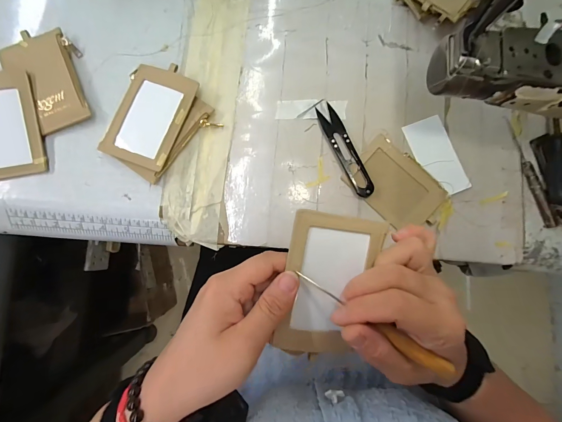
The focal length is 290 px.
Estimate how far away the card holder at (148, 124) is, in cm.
32.5
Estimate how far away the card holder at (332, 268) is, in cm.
22.3
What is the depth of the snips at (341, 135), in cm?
35.0
